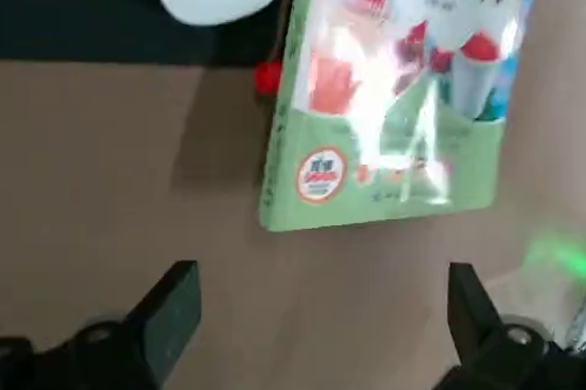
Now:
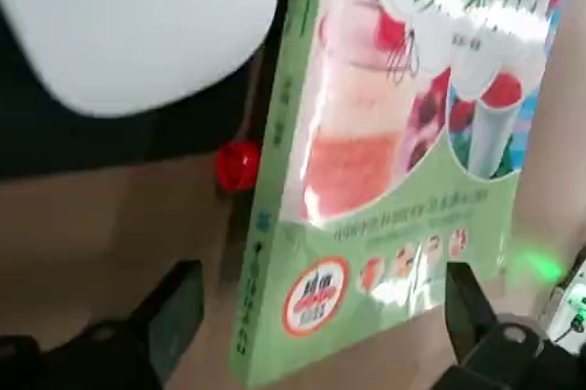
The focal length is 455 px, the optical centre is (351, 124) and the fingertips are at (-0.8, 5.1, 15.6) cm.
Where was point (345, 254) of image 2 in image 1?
[343, 149]
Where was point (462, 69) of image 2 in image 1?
[438, 24]
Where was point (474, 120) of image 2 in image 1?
[453, 67]
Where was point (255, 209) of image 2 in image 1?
[278, 103]
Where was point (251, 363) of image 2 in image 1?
[272, 212]
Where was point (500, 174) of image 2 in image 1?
[484, 119]
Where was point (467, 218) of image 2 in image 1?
[452, 150]
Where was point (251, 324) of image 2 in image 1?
[274, 183]
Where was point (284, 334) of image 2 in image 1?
[296, 196]
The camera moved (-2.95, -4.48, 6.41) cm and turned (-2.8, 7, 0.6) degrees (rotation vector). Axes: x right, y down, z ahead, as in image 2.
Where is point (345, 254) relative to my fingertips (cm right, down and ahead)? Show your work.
Same point in image 1: (343, 149)
Lens distortion: small
Corrected for the turn = (343, 149) rotated by (2.8, -7, -0.6) degrees = (287, 127)
Disparity in y = 127 - 254 = -127 px
Pixels from centre = 127 - 124 = 3 px
Depth = (focal length * move down - pixels from centre * move ahead) / disparity = (455 * (-4.48) - 3 * 6.41) / (-127) = (-2038.4 - 19.23) / (-127) = -2057.63 / (-127) = 16.2 cm
Right of the camera = (x - centre x) * depth / focal length = (345 - 351) * 16.2 / 455 = -0.2 cm
Down from the camera = (y - centre y) * depth / focal length = (254 - 124) * 16.2 / 455 = 4.6 cm
From the fingertips = (right, down, depth) - fingertips = (-0.2, 4.6, 16.2) - (-0.8, 5.1, 15.6) = (0.6, -0.5, 0.6) cm
Would closing now pinch that exact spot? maybe
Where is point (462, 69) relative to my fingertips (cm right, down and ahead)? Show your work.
Same point in image 1: (438, 24)
Lens distortion: small
Corrected for the turn = (438, 24) rotated by (2.8, -7, -0.6) degrees = (381, 2)
Disparity in x = 381 - 462 = -81 px
Pixels from centre = 381 - 351 = 30 px
Depth = (focal length * move right - pixels from centre * move ahead) / disparity = (455 * (-2.95) - 30 * 6.41) / (-81) = (-1342.25 - 192.3) / (-81) = -1534.55 / (-81) = 18.9 cm
Right of the camera = (x - centre x) * depth / focal length = (462 - 351) * 18.9 / 455 = 4.6 cm
Down from the camera = (y - centre y) * depth / focal length = (69 - 124) * 18.9 / 455 = -2.3 cm
From the fingertips = (right, down, depth) - fingertips = (4.6, -2.3, 18.9) - (-0.8, 5.1, 15.6) = (5.4, -7.4, 3.3) cm
Would closing now pinch that exact spot? no
